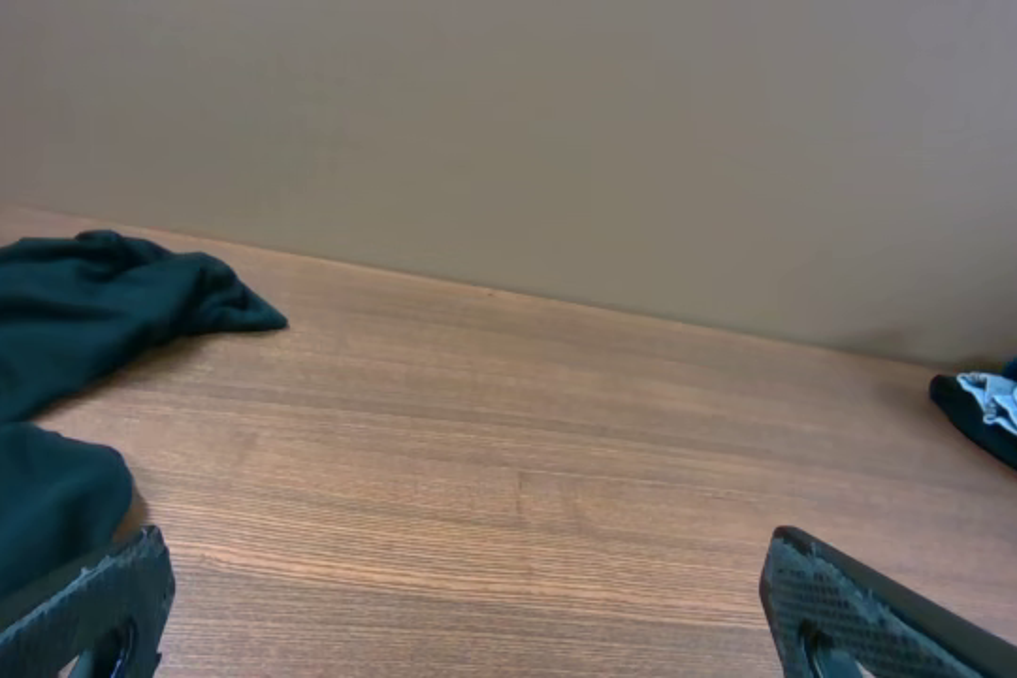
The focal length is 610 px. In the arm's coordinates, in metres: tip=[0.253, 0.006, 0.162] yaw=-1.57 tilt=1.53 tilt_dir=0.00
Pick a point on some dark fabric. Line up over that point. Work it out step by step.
Dark fabric: pixel (16, 321)
Spot straight below the gripper: below the picture
Gap right in the picture ≈ -0.249 m
Gap up in the picture ≈ 0.255 m
Picture right, in the arm's axes = (cos(yaw), sin(yaw)) = (cos(-1.57), sin(-1.57)) = (0.001, -1.000)
Picture up, in the arm's axes = (-sin(yaw), cos(yaw)) = (1.000, 0.001)
Move = gap right * picture right + gap up * picture up = -0.249 * (0.001, -1.000) + 0.255 * (1.000, 0.001) = (0.255, 0.249) m
Goal = tip + move = (0.253, 0.006) + (0.255, 0.249) = (0.508, 0.255) m
Distance to move = sqrt(0.255^2 + 0.249^2) = 0.356 m
Already lined up (within 0.02 m)? 0.356 >= 0.02, so no
